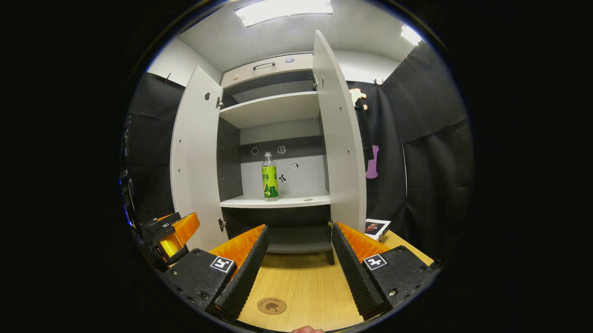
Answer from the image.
Question: Camera-to-spot at pixel <385, 208> range (centimeters)? Roughly is fine. Answer in a sentence.
Answer: The camera is 106 cm from the spot at pixel <385, 208>.

Question: The spot at pixel <189, 206> is how far from the camera (centimeters)? Roughly is fine. Answer in a sentence.
Answer: It's roughly 40 cm from the lens.

Question: Depth check: which is nearer the camera, the spot at pixel <180, 166> or the spot at pixel <227, 125>? Answer in a sentence.
Answer: That's the spot at pixel <180, 166>.

Question: Can you measure the spot at pixel <385, 208> to the spot at pixel <373, 172> (centimeters)? Roughly is fine. Tell me briefly.
Answer: About 40 cm apart.

Question: Let me know the depth of the spot at pixel <271, 189>. Give it in centimeters. Roughly is fine. Answer in a sentence.
Answer: I'd say 60 cm.

Question: How far into the scene is the spot at pixel <266, 59>, counting from the camera (centimeters)? Roughly is fine. Answer in a sentence.
Answer: It's roughly 53 cm from the lens.

